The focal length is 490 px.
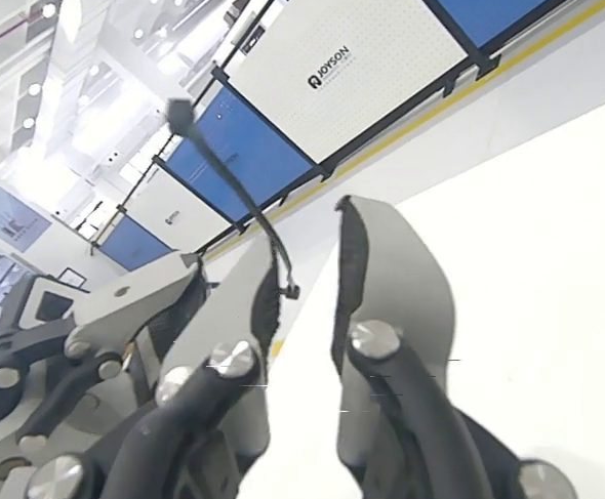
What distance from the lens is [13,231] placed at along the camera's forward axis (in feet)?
16.702

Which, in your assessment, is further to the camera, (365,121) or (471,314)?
(365,121)

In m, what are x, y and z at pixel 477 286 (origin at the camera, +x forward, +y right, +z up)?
(0.440, 0.171, -0.035)

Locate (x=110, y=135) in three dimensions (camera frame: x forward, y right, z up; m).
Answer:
(7.121, -2.906, 1.755)

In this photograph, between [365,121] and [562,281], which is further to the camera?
[365,121]

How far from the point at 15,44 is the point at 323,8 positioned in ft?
21.122

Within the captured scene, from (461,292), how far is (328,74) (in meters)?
2.529

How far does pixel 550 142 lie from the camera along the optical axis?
493mm

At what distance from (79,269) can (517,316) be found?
5600 mm

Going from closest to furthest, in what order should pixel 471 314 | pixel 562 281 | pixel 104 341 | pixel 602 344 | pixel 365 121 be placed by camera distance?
pixel 104 341, pixel 602 344, pixel 562 281, pixel 471 314, pixel 365 121

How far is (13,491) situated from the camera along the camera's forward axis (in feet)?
0.576

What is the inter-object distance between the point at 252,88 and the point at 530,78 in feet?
5.593

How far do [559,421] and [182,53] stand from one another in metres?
8.034

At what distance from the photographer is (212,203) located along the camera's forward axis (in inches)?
154.99

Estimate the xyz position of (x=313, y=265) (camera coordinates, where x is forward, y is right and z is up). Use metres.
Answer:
(2.446, 0.078, -0.085)

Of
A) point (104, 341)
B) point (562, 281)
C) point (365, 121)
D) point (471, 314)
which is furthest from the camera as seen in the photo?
point (365, 121)

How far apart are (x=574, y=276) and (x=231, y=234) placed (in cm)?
388.4

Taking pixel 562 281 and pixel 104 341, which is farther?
pixel 562 281

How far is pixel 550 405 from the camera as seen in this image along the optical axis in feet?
1.007

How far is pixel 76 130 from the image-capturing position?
694.0 cm

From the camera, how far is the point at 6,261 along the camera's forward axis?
16.140ft

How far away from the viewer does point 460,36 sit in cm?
231.6

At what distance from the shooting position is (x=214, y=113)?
3242mm
